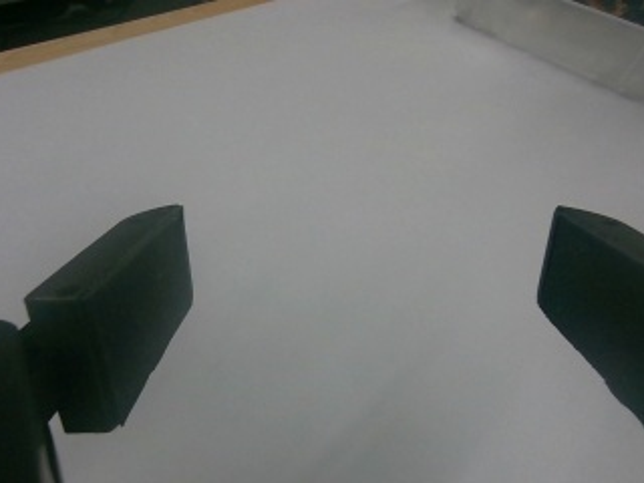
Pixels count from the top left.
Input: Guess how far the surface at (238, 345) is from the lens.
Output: 0.189 m.
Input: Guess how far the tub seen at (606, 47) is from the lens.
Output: 0.350 m.
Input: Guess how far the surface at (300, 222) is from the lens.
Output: 0.240 m.
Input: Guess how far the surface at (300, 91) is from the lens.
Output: 0.332 m.
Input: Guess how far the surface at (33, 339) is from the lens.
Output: 0.064 m.
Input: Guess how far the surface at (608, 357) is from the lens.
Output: 0.078 m.
